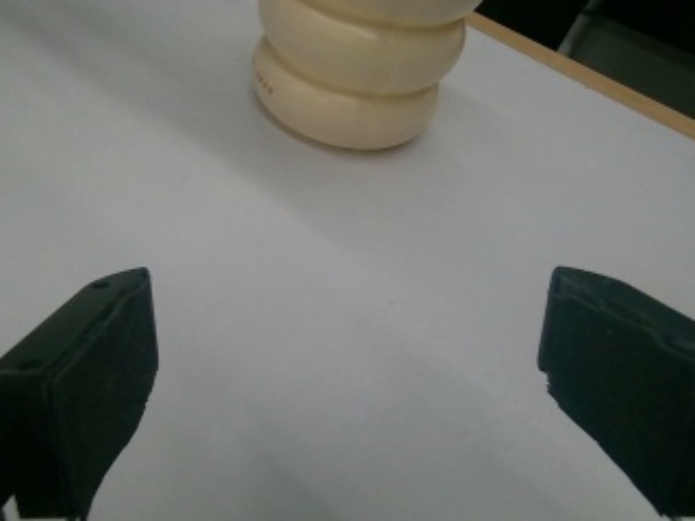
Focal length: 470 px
> Not the pixel distance, the real one: how far is the point at (554, 333) from the point at (7, 77)? (Unit: metres) Leave out the unit.
0.263
> Now find how far the point at (107, 294) is from the point at (531, 81). (Unit: metres) Leave out the unit.
0.361
> Which object, the point at (107, 294) or the point at (559, 42), has more distance to the camera?
point at (559, 42)
> What's the depth to the point at (654, 357)? (Unit: metres) Leave out the unit.
0.074
> Estimate depth: the point at (7, 77). (Unit: metres) Leave out the unit.
0.217
> Less than 0.4 m from the camera: is that where the point at (66, 140) is?
Yep.
> I want to know how far the point at (654, 357) is from the point at (559, 42). (Unit: metres) Leave out the unit.
1.709
> I wonder if the point at (554, 333) is further away from the camera than the point at (531, 81).
Nope.
